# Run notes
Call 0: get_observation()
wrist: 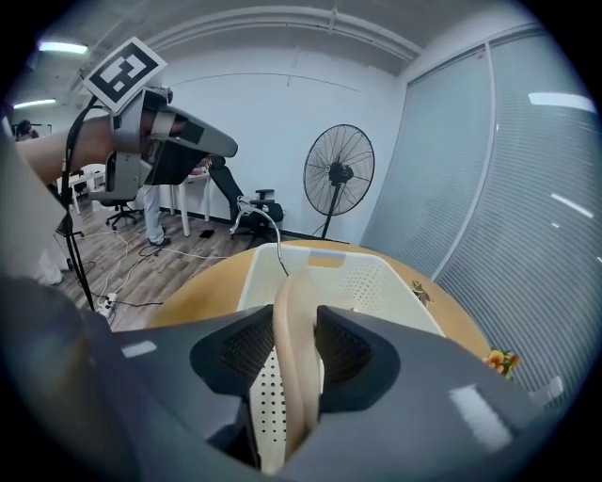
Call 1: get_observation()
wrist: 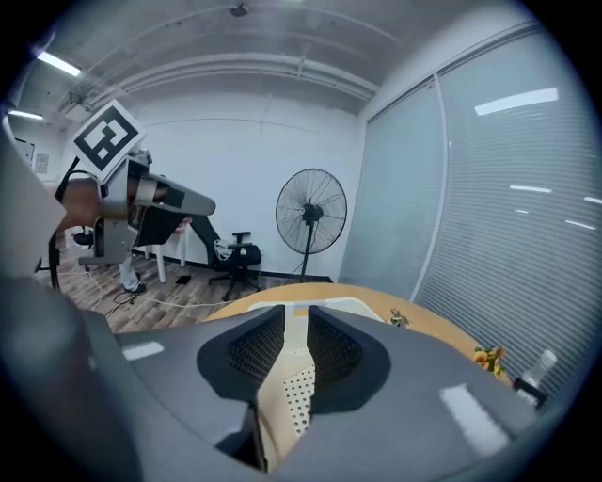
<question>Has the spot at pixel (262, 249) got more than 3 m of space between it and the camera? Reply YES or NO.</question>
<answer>NO.</answer>
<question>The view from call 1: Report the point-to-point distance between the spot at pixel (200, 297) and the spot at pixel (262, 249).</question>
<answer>approx 0.92 m</answer>
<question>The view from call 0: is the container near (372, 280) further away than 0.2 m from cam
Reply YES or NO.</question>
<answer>YES.</answer>
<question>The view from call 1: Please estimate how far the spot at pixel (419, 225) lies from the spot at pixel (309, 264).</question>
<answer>Estimated: 1.37 m.</answer>
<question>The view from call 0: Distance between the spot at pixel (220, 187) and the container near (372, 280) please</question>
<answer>1.40 m or so.</answer>
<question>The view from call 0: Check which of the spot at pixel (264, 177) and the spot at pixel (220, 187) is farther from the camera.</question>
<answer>the spot at pixel (264, 177)</answer>
